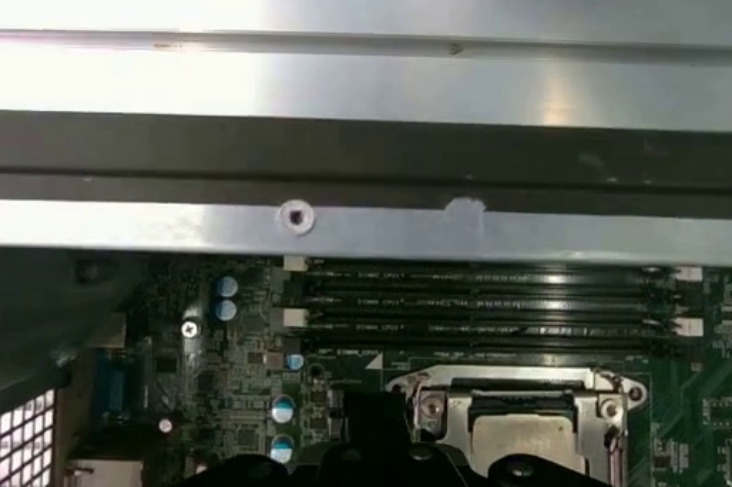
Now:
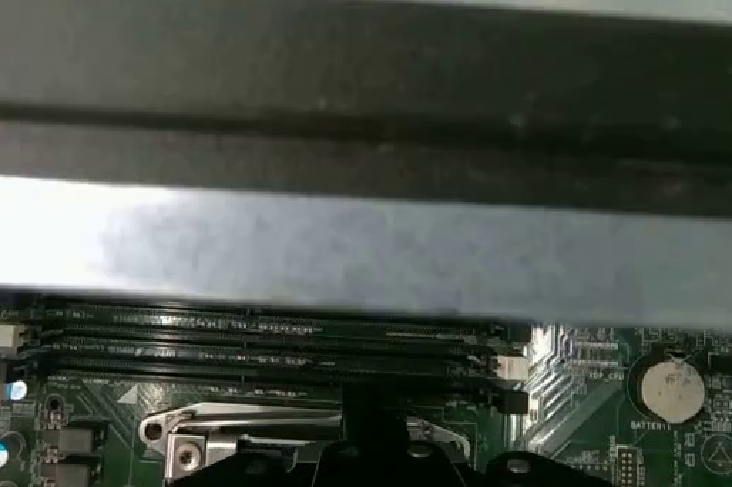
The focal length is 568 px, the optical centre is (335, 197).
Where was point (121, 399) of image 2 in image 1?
[369, 365]
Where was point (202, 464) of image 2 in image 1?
[446, 415]
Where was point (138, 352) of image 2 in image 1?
[380, 327]
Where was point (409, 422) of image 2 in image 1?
[601, 373]
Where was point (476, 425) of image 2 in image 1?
[650, 374]
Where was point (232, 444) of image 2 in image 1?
[468, 398]
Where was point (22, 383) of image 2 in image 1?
[299, 355]
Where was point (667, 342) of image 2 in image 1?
out of view
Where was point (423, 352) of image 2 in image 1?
[607, 318]
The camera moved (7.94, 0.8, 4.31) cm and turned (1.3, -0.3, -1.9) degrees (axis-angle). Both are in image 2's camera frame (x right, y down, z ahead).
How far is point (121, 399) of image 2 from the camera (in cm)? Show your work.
Same point in image 1: (369, 365)
Lens distortion: small
Corrected for the turn = (369, 365) rotated by (-1.3, 0.3, 1.9) degrees = (366, 380)
Parallax in x = 366 - 121 = 245 px
Pixels from centre = 366 - 335 = 31 px
Depth = (focal length × move right - pixels from centre × move ahead) / parallax = (568 × 7.94 - 31 × 4.31) / 245 = (4509.92 - 133.61) / 245 = 4376.31 / 245 = 17.9 cm
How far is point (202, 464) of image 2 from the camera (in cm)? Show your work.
Same point in image 1: (446, 415)
Lens distortion: small
Corrected for the turn = (446, 415) rotated by (-1.3, 0.3, 1.9) degrees = (443, 434)
Parallax in x = 443 - 202 = 241 px
Pixels from centre = 443 - 335 = 108 px
Depth = (focal length × move right - pixels from centre × move ahead) / parallax = (568 × 7.94 - 108 × 4.31) / 241 = (4509.92 - 465.48) / 241 = 4044.44 / 241 = 16.8 cm
